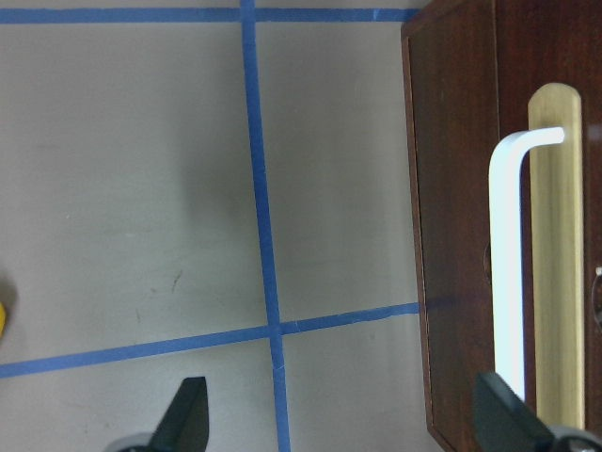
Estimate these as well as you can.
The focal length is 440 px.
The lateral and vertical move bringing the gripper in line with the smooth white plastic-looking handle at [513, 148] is 0.08 meters to the right and 0.09 meters up.
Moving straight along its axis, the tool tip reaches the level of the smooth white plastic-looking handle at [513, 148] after 0.05 meters.
